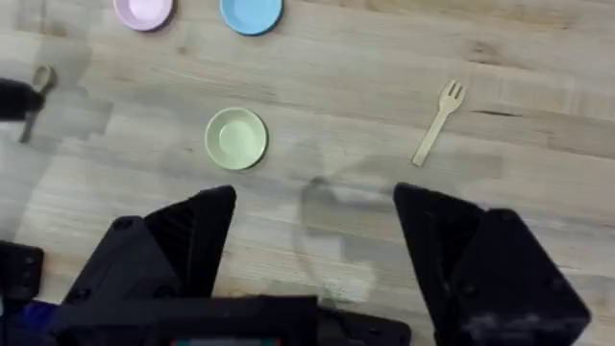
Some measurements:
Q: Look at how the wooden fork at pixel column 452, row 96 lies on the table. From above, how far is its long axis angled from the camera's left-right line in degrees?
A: 62°
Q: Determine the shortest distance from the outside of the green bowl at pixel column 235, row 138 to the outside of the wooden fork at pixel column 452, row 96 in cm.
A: 18.0 centimeters
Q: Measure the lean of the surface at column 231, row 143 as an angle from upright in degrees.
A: 88°
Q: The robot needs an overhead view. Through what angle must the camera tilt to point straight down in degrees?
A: 5°
